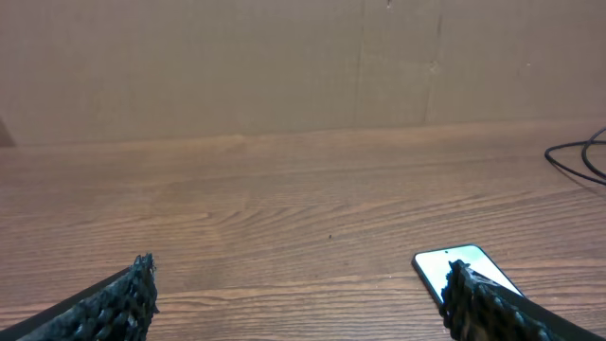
Centering the tool tip on the phone calls for a sideways translation of 12.8 centimetres to the right.
Only counting the approach direction, the phone is forward of the fingertip plane by 16.7 centimetres.
